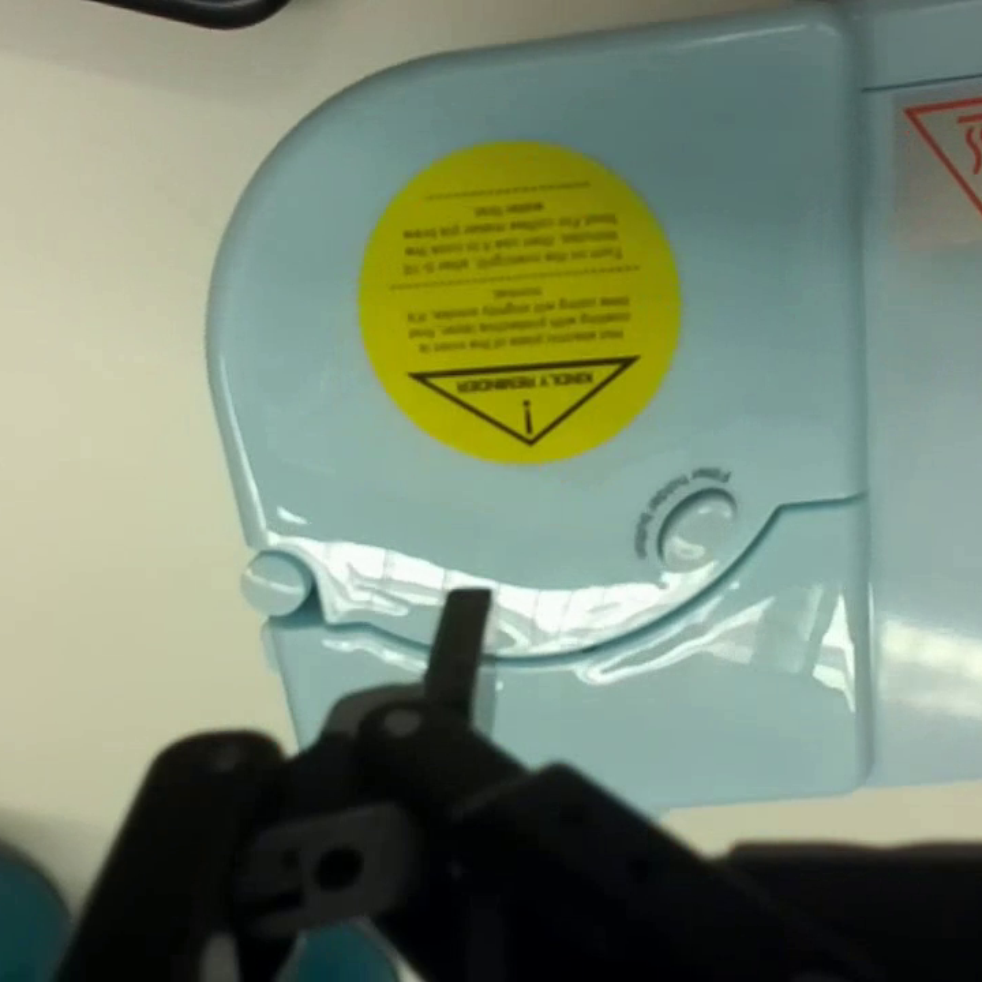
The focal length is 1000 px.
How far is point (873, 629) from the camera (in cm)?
22.8
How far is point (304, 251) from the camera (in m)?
0.198
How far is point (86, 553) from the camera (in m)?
0.453
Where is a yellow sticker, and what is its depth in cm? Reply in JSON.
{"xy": [518, 300], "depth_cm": 19.8}
